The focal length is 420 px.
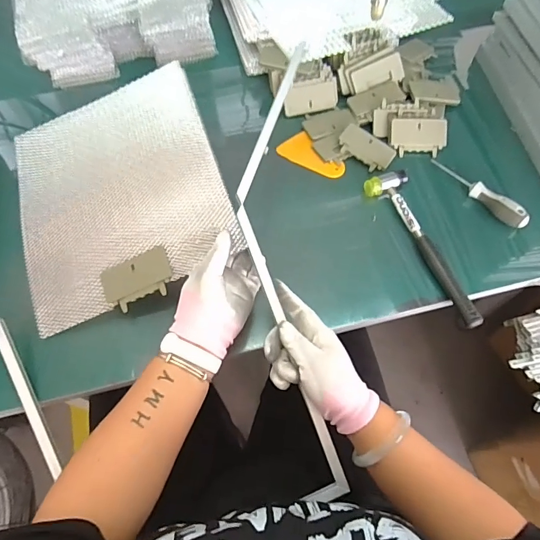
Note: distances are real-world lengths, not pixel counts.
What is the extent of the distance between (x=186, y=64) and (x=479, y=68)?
0.513m

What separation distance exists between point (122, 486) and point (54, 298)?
240 mm

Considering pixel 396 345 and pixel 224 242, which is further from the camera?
pixel 396 345

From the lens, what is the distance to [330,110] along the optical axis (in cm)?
67.5

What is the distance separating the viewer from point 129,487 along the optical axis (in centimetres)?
38.8

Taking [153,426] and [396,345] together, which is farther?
[396,345]

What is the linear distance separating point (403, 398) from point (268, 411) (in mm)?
684

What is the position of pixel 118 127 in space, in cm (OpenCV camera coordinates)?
(-21.2, -20.0, 58.5)

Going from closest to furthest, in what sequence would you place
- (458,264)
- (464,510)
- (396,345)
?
(464,510) → (458,264) → (396,345)

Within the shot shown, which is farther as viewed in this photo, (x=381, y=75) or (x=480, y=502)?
(x=381, y=75)

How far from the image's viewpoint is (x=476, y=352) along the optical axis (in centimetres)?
114.0

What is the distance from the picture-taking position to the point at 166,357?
1.393 feet

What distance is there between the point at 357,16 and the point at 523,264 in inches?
19.01

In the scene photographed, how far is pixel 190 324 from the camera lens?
0.438 meters

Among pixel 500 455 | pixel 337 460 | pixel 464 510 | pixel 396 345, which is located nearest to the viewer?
pixel 464 510

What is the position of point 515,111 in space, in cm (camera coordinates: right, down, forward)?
(38.9, -25.1, 65.8)

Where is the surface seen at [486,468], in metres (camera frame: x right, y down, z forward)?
(0.548, 0.501, 1.041)

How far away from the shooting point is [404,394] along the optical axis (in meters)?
1.213

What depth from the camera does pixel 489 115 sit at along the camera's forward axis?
28.66 inches

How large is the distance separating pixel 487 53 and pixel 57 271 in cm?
75.3

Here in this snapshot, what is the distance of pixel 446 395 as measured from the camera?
1.182 metres

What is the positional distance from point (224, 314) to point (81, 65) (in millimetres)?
513

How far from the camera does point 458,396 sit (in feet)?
3.824
